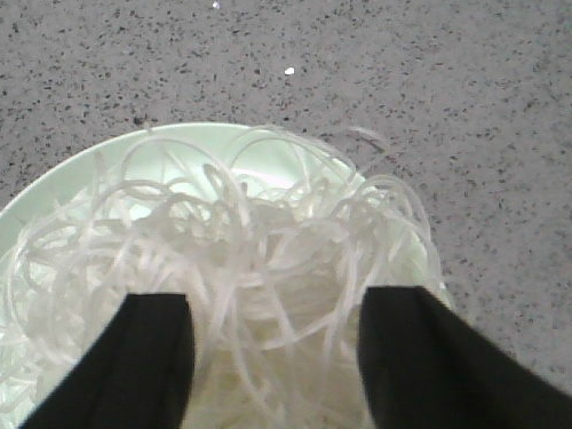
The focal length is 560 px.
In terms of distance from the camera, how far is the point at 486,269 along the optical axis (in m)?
0.25

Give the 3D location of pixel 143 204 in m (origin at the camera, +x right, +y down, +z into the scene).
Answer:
(-0.058, -0.004, 0.226)

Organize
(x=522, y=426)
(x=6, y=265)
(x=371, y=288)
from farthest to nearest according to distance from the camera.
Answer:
(x=6, y=265)
(x=371, y=288)
(x=522, y=426)

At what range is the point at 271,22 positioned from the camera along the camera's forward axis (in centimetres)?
29.2

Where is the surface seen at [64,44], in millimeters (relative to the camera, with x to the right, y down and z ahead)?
(-108, -83, 267)

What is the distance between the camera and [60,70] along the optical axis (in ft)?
0.85

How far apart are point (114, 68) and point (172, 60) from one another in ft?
0.09

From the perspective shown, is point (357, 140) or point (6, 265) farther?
point (357, 140)

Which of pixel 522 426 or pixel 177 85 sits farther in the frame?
pixel 177 85

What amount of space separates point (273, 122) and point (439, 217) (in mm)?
87

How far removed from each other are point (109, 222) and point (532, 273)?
0.18 meters

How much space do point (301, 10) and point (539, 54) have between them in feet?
0.43

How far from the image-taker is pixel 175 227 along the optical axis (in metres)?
0.16

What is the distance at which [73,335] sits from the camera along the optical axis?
16.9 centimetres

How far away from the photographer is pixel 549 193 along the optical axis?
0.27 metres

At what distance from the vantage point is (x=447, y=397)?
86 mm

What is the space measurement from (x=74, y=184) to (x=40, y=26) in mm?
102

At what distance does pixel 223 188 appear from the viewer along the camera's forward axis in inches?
9.17

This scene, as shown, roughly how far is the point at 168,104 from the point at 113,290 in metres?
0.13

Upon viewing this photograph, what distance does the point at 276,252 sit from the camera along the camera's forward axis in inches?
6.10

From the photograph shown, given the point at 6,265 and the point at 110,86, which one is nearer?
the point at 6,265

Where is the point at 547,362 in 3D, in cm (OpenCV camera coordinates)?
(10.3, 5.8, 23.4)

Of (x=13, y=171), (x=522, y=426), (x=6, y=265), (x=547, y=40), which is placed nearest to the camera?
(x=522, y=426)
